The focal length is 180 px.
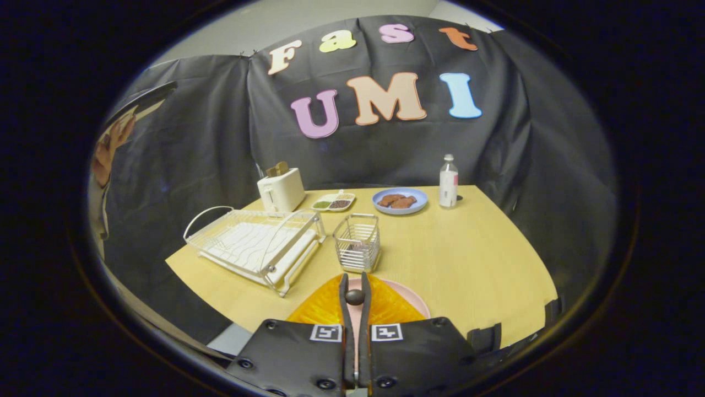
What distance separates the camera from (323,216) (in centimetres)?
66.0

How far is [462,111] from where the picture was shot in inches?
24.74

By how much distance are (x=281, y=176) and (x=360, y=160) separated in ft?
1.355

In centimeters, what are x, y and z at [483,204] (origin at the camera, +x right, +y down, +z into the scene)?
(47.6, -0.3, 55.1)

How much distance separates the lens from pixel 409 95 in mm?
671

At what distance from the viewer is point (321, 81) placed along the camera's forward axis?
0.730 meters

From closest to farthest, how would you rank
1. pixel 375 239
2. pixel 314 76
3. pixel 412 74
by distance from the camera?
pixel 375 239 < pixel 412 74 < pixel 314 76

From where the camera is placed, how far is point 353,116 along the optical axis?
79.2 centimetres

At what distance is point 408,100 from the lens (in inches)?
26.94

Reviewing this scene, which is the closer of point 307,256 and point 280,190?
point 307,256

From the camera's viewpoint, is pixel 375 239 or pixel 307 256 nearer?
pixel 375 239

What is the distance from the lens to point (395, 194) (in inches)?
28.32

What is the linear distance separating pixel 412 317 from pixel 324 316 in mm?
48

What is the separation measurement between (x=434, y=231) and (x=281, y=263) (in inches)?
16.62

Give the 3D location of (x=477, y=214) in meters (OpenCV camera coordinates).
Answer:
(0.405, 0.035, 0.502)

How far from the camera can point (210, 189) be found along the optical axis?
77.7 centimetres

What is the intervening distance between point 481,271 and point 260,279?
0.501 metres

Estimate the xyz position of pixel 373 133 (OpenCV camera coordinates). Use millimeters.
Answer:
(89, -404, 811)

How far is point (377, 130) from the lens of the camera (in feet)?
2.623

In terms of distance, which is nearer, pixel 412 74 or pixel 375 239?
pixel 375 239

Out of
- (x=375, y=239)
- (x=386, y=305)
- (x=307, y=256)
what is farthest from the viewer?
(x=307, y=256)

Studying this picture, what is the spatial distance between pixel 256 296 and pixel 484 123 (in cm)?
113.1

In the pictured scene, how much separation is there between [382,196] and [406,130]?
386 millimetres
